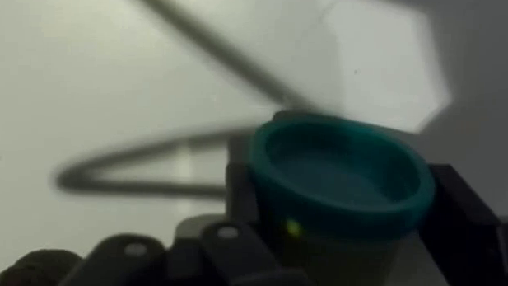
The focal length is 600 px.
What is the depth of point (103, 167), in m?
0.198
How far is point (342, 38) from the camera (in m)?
0.178
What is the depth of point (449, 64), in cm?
17.7
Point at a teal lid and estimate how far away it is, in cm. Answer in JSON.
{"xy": [344, 181], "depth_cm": 16.5}
